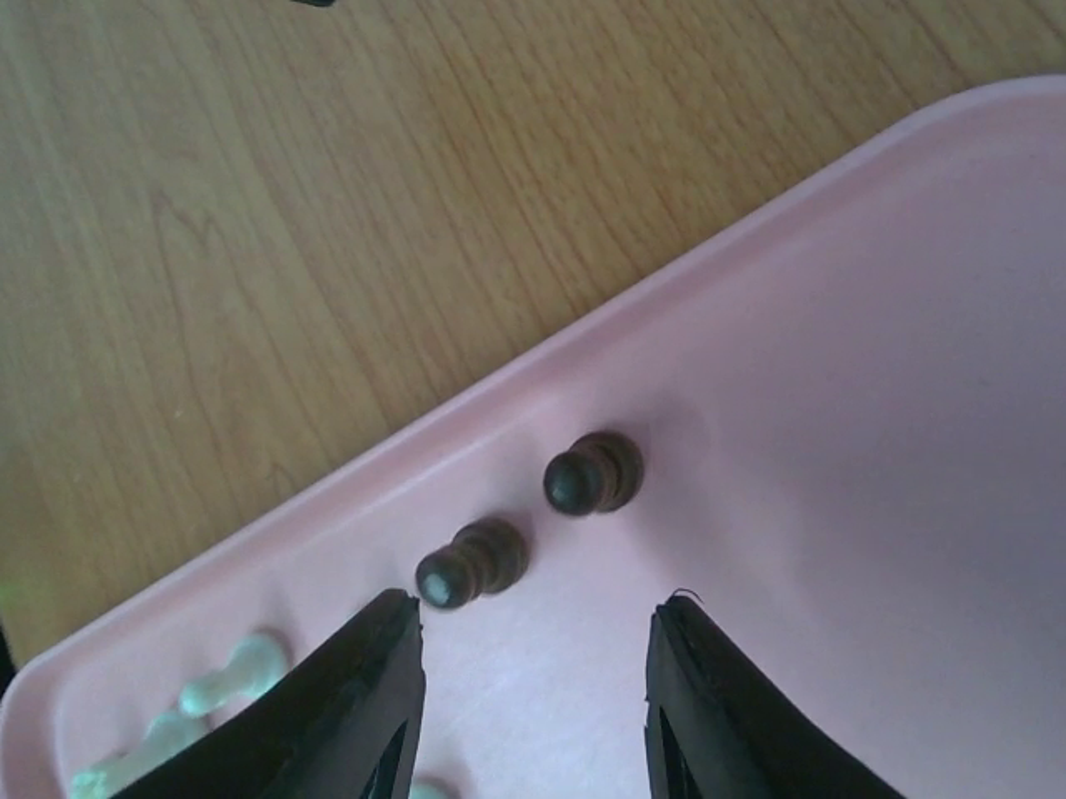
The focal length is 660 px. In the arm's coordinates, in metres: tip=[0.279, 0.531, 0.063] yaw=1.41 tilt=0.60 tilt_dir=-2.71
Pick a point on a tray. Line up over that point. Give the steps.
Tray: pixel (866, 418)
Where the gripper would land: (612, 571)
Offset right in the picture ≈ 0.046 m
Offset up in the picture ≈ 0.032 m
Picture right, in the arm's axes = (cos(yaw), sin(yaw)) = (cos(1.41), sin(1.41)) = (0.160, 0.987)
Picture up, in the arm's axes = (-sin(yaw), cos(yaw)) = (-0.987, 0.160)
Move = offset right * picture right + offset up * picture up = 0.046 * (0.160, 0.987) + 0.032 * (-0.987, 0.160) = (-0.024, 0.051) m
New position = tip + move = (0.279, 0.531) + (-0.024, 0.051) = (0.255, 0.582) m
Length of the move = sqrt((-0.024)^2 + 0.051^2) = 0.056 m
Lined up already (within 0.02 m)? 0.056 >= 0.02, so no
